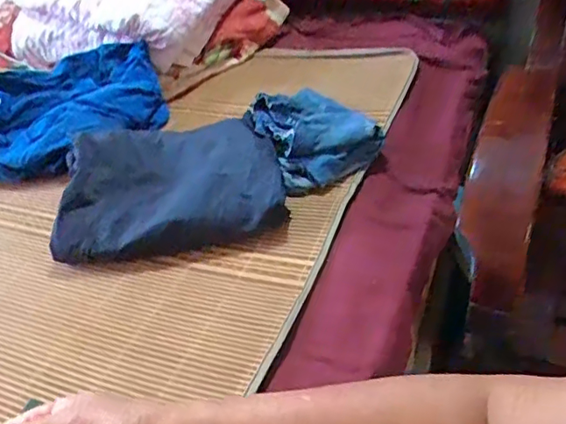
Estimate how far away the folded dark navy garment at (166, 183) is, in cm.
75.2
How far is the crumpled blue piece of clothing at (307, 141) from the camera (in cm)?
80.6
